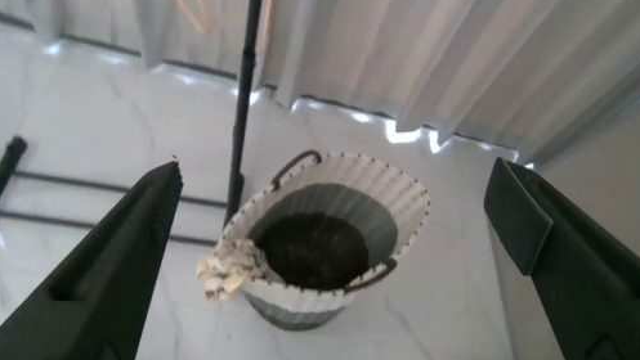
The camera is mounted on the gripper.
Q1. What depth would a depth sensor at the camera report for point [602, 49], in m?
A1. about 1.32 metres

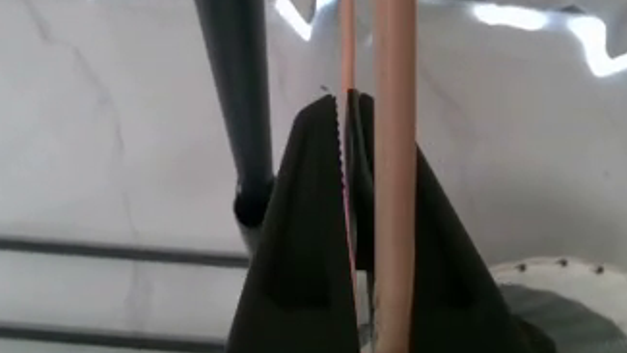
Q2. What depth would a depth sensor at the camera report for point [132, 74], in m?
A2. about 1.16 metres

